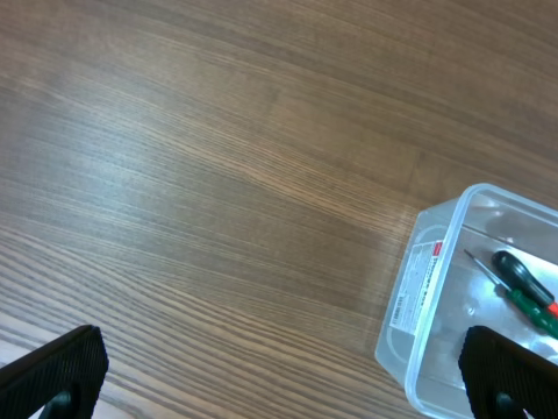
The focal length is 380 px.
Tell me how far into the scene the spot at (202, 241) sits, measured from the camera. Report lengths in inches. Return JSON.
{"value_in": 14.3}

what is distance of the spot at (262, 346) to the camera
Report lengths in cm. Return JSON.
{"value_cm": 35.8}

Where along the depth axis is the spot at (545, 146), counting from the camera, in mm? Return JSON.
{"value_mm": 422}

